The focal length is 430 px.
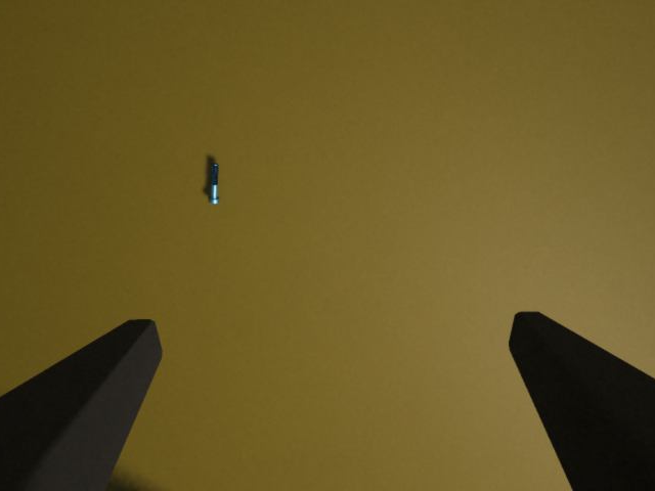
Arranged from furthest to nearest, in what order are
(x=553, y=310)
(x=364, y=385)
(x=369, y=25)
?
(x=364, y=385) > (x=553, y=310) > (x=369, y=25)

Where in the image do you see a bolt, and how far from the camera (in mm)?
(214, 184), 186 mm

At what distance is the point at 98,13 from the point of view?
0.526 feet

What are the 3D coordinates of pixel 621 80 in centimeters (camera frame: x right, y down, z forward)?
(11.7, -6.6, 16.1)

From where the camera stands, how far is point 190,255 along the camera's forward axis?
207mm

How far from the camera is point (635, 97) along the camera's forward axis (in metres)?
0.164

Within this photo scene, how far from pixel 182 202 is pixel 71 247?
60mm

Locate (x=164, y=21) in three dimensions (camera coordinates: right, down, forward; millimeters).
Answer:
(-59, -81, 160)

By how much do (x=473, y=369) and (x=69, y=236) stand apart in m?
0.216

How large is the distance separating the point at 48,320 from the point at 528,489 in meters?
0.316

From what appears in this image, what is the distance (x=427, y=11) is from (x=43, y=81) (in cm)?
14.8

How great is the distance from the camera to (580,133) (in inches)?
6.75

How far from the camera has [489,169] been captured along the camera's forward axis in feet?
0.592

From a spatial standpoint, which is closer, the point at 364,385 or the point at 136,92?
the point at 136,92

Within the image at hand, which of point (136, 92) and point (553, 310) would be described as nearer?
point (136, 92)

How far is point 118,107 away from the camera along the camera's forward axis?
17.6 cm

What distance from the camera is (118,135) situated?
0.181 metres

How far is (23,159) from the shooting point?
0.188 m
